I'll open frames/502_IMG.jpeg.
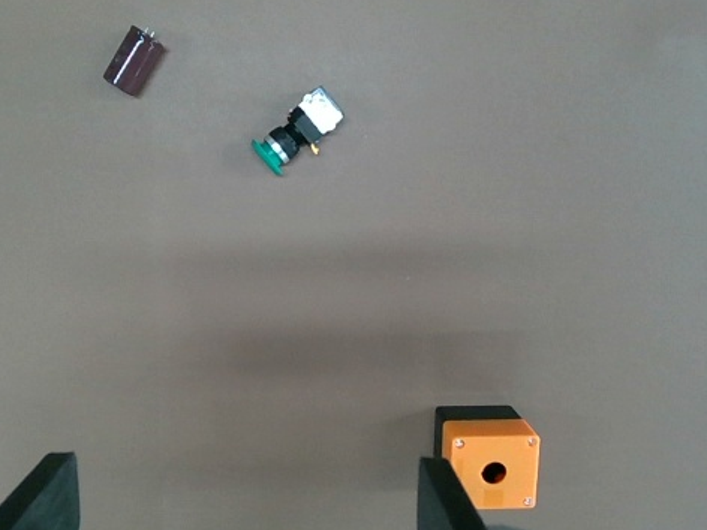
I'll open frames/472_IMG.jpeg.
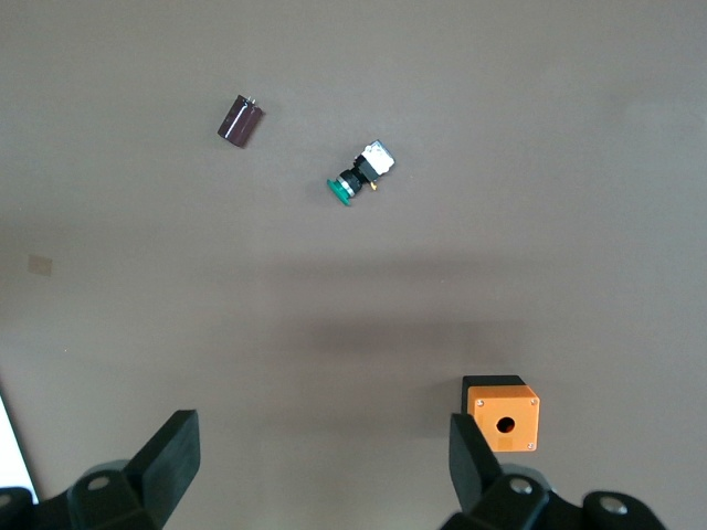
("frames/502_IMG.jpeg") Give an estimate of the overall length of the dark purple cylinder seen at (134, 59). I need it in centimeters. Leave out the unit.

5.2

